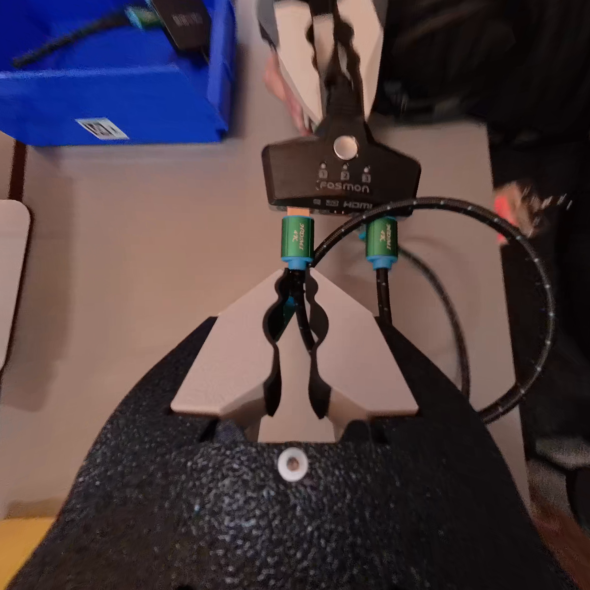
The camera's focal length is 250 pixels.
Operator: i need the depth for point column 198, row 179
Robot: 31.0 cm
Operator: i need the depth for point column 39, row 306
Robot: 30.5 cm
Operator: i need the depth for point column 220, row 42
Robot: 26.7 cm
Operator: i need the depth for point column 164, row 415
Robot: 6.3 cm
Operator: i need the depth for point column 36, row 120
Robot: 27.7 cm
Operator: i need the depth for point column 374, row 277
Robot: 28.0 cm
